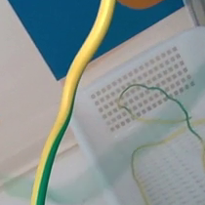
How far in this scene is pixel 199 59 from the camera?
663 millimetres

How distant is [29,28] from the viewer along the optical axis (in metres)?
0.61

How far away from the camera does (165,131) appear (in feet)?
2.11

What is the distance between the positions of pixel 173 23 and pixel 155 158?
9.34 inches

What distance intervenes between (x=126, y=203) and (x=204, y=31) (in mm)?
309

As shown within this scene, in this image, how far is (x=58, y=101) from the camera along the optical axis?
0.69 metres

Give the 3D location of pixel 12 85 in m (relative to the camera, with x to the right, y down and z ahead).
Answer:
(-0.155, -0.029, 0.645)

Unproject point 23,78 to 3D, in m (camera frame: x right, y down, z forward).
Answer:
(-0.135, -0.041, 0.646)

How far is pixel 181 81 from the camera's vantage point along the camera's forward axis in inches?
26.87

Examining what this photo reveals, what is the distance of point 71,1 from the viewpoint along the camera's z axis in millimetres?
610

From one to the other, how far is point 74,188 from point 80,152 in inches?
3.26

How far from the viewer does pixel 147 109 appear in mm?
685

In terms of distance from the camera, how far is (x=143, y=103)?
680 millimetres

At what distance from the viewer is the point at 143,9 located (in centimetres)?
65.7

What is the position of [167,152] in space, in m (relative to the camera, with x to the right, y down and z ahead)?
(0.095, 0.076, 0.607)
